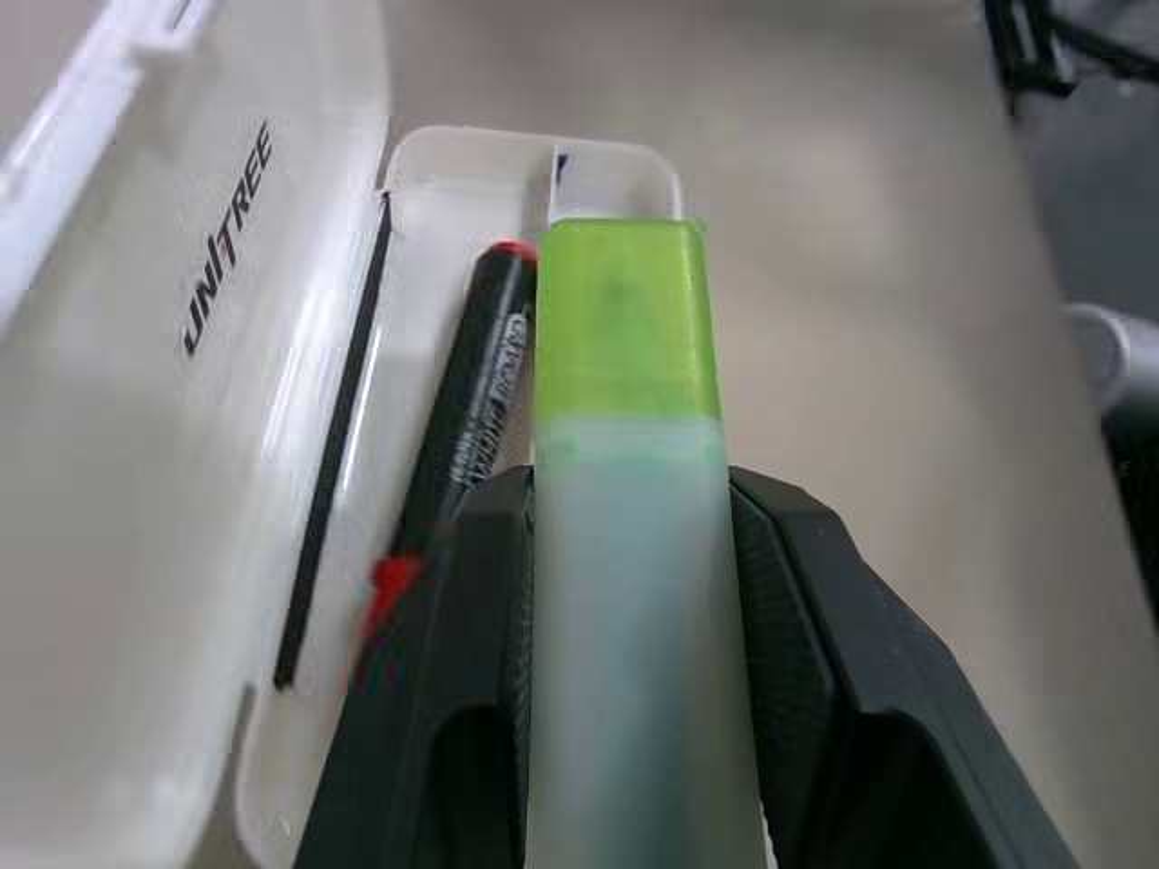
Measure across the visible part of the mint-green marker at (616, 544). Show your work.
Actual size ≈ 2.3 cm
Edges: (536, 544), (732, 544)
Apparent size = 732 - 536 = 196 px
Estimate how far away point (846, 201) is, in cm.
22.6
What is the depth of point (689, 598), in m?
0.079
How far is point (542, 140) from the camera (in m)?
0.221
